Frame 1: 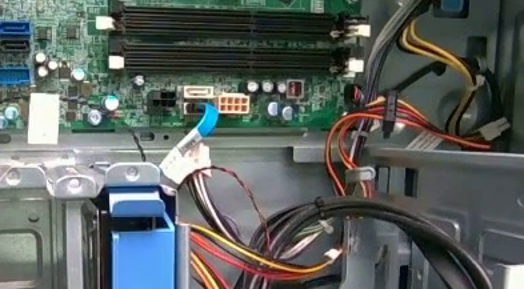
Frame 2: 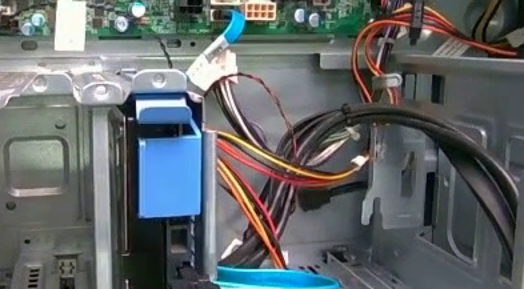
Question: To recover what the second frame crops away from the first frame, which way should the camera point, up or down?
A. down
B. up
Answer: B

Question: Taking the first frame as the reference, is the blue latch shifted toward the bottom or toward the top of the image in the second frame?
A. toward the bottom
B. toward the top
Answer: B

